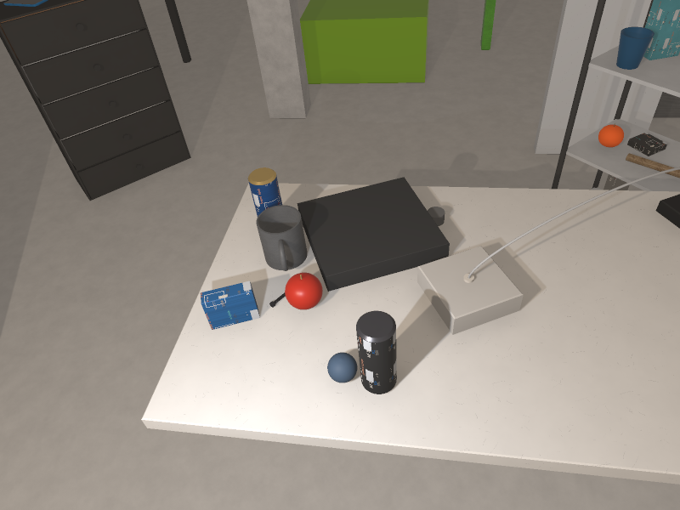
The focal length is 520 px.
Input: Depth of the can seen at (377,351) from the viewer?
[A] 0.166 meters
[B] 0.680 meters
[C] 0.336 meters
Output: [B] 0.680 meters
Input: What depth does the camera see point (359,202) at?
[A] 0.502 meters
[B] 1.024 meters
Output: [B] 1.024 meters
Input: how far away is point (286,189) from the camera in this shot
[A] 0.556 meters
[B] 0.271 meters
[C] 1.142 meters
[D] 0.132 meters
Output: [C] 1.142 meters
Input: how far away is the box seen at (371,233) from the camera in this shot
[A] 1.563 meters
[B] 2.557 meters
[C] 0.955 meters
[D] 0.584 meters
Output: [C] 0.955 meters
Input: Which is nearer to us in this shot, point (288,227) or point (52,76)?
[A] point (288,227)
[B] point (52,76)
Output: [A] point (288,227)
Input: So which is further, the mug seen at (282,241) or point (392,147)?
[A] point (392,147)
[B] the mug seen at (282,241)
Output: [A] point (392,147)
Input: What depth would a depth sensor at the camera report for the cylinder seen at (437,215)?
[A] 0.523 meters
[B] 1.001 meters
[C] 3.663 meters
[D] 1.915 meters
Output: [B] 1.001 meters
